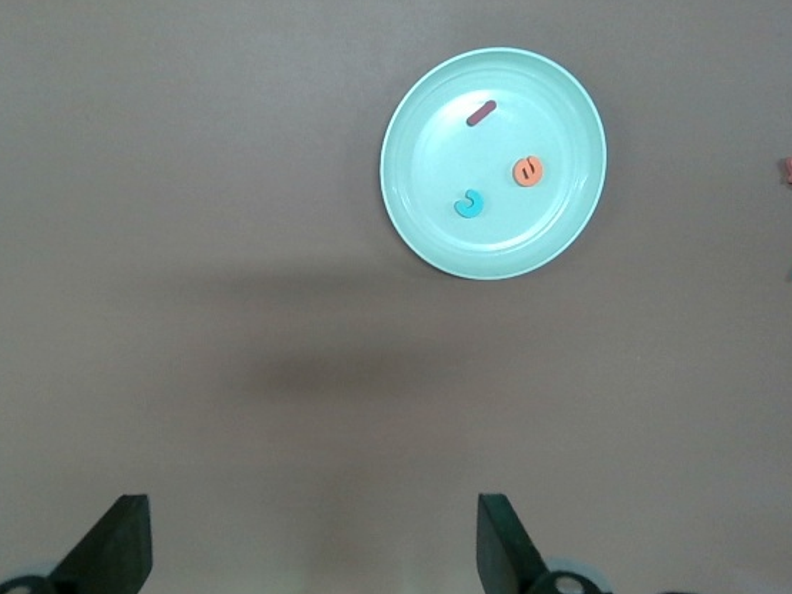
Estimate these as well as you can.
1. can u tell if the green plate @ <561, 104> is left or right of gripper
right
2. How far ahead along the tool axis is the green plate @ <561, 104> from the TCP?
~33.1cm
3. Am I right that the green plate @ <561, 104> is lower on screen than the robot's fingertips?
no
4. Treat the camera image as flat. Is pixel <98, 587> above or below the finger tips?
below
